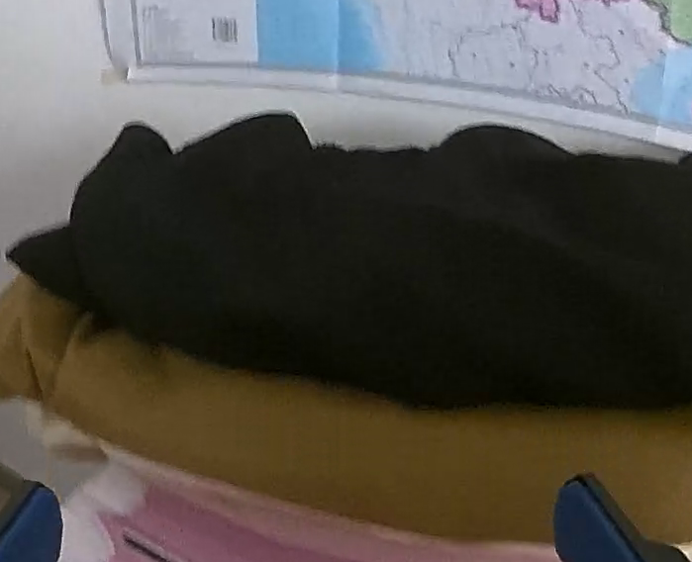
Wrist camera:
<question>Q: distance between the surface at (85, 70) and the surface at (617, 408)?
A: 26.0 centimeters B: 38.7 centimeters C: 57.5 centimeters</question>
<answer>C</answer>
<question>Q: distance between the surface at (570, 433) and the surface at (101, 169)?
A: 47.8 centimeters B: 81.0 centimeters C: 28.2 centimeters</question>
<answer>C</answer>
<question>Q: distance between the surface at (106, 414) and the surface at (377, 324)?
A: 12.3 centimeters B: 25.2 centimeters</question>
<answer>A</answer>
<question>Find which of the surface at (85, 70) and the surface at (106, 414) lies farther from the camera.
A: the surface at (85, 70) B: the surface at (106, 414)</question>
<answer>A</answer>
